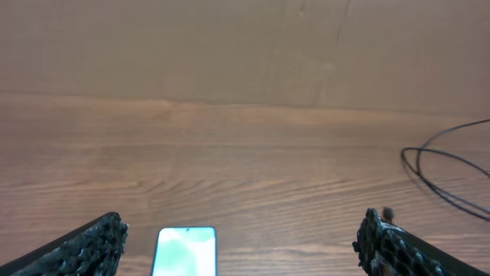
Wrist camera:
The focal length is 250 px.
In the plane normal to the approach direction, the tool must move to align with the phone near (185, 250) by 7.4 centimetres to the left and 19.0 centimetres down.
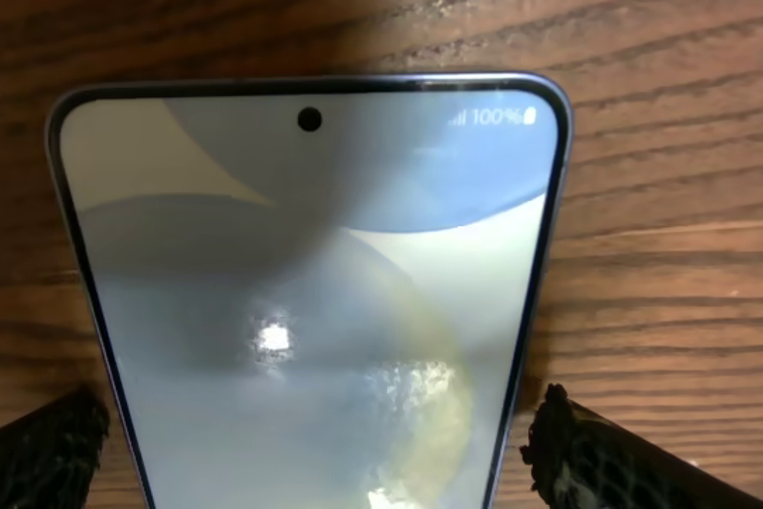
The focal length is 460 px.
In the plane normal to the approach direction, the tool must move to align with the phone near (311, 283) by 0.1 centimetres to the left and 3.3 centimetres up.
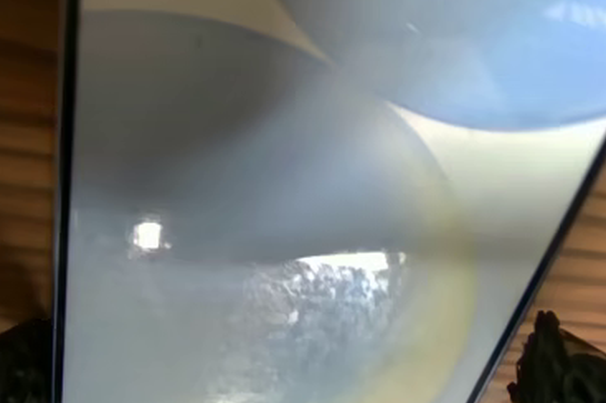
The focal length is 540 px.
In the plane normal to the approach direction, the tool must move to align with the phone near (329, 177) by 0.6 centimetres to the right and 3.4 centimetres up.
